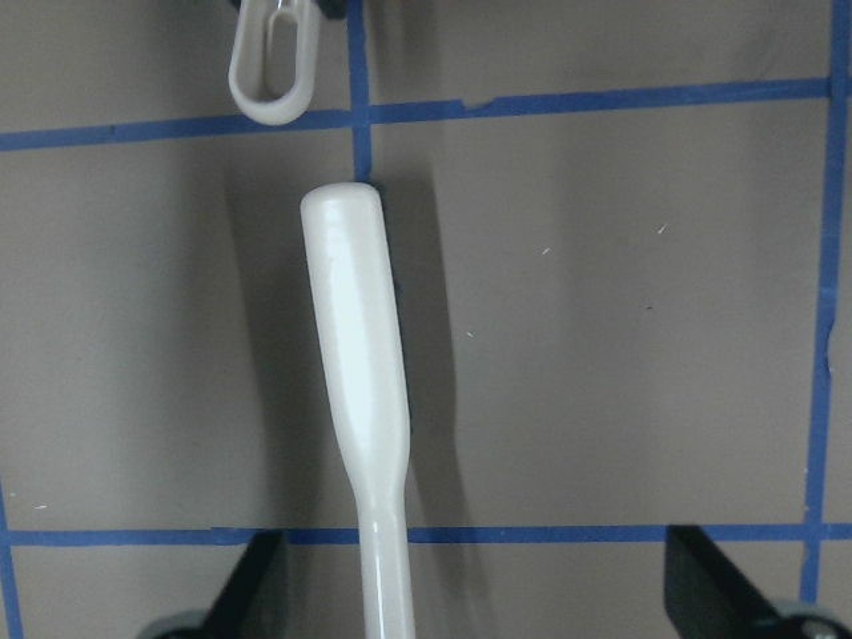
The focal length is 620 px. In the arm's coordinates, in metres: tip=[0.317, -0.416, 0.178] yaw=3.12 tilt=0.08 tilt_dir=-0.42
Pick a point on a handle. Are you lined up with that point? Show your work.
Handle: at (341, 213)
Where the gripper would land: (476, 398)
Gap right in the image: about -0.059 m
Gap up in the image: about 0.099 m
Image right, in the arm's axes = (cos(yaw), sin(yaw)) = (cos(3.12), sin(3.12)) = (-1.000, 0.022)
Image up, in the arm's axes = (-sin(yaw), cos(yaw)) = (-0.022, -1.000)
Move = gap right * image right + gap up * image up = -0.059 * (-1.000, 0.022) + 0.099 * (-0.022, -1.000) = (0.057, -0.100) m
Target = tip + move = (0.317, -0.416) + (0.057, -0.100) = (0.374, -0.516) m
Length of the move = sqrt(0.057^2 + (-0.100)^2) = 0.115 m
Lined up (within 0.02 m)? 0.115 >= 0.02, so no
